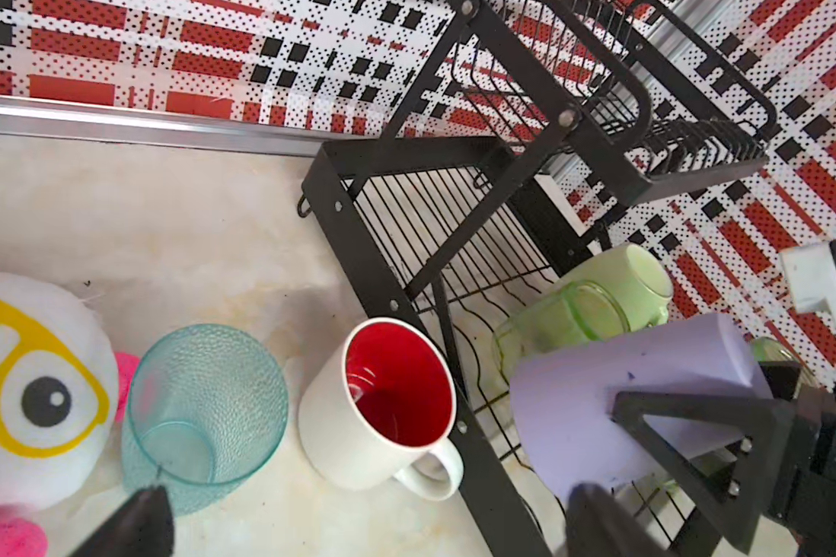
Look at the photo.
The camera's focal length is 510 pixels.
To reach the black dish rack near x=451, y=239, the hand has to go right.
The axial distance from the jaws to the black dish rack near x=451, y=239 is 24.8 cm.
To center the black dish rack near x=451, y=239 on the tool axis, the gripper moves 5.9 cm right and 8.0 cm down.
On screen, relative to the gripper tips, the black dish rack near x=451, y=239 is higher.
